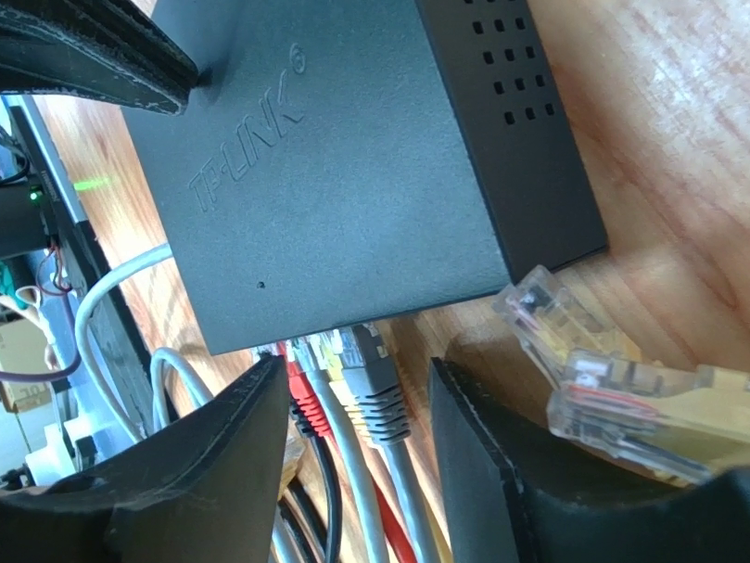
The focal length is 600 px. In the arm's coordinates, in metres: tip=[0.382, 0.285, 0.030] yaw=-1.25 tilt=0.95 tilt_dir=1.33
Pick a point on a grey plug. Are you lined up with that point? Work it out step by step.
Grey plug: at (377, 380)
Going straight down, the gripper lands at: (370, 366)
Error right in the image ≈ 0.002 m
Error up in the image ≈ -0.005 m
Image right, in the arm's axes = (cos(yaw), sin(yaw)) = (cos(-1.25), sin(-1.25)) = (0.315, -0.949)
Image up, in the arm's axes = (-sin(yaw), cos(yaw)) = (0.949, 0.315)
Move = error right · image right + error up · image up = 0.002 · (0.315, -0.949) + (-0.005) · (0.949, 0.315) = (-0.004, -0.003) m
New position = tip + move = (0.382, 0.285) + (-0.004, -0.003) = (0.378, 0.282) m
Length of the move = √((-0.004)² + (-0.003)²) = 0.005 m
Lined up (within 0.02 m)? 0.005 < 0.02, so yes
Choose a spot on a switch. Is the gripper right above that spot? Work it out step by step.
Switch: at (337, 178)
Going straight down, the gripper lands at: (370, 366)
Error right in the image ≈ 0.005 m, ignoring height (the point only appears left of the landing spot because of the viewpoint)
Error up in the image ≈ 0.050 m
Image right, in the arm's axes = (cos(yaw), sin(yaw)) = (cos(-1.25), sin(-1.25)) = (0.315, -0.949)
Image up, in the arm's axes = (-sin(yaw), cos(yaw)) = (0.949, 0.315)
Move = error right · image right + error up · image up = 0.005 · (0.315, -0.949) + 0.050 · (0.949, 0.315) = (0.049, 0.011) m
New position = tip + move = (0.382, 0.285) + (0.049, 0.011) = (0.431, 0.296) m
Length of the move = √(0.049² + 0.011²) = 0.050 m
Lined up (within 0.02 m)? 0.050 ≥ 0.02, so no
